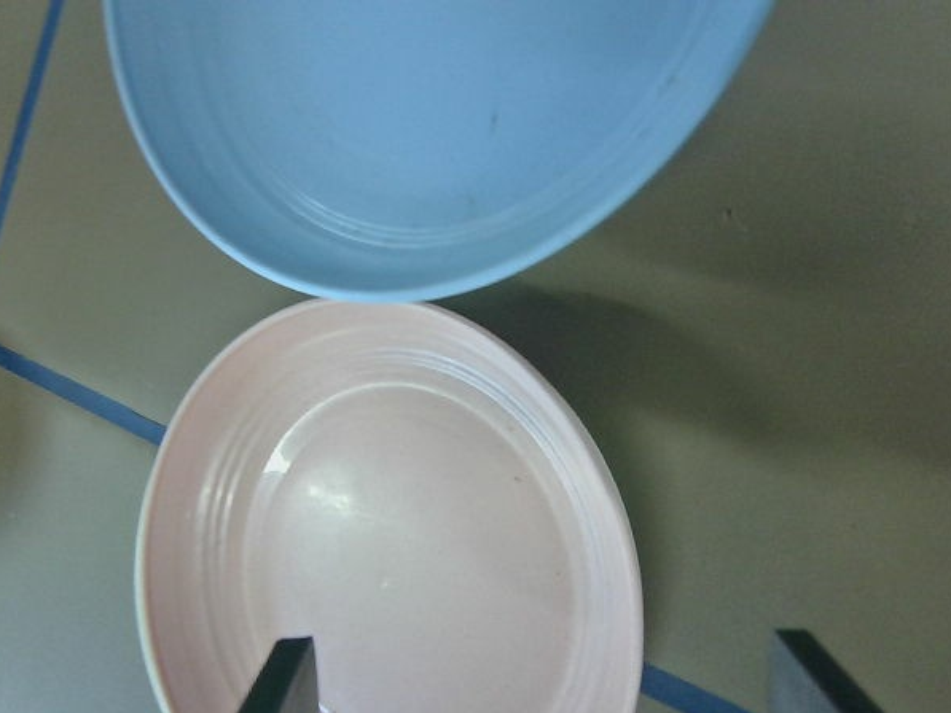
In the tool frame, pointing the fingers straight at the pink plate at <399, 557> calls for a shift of 45 mm left and 24 mm down.
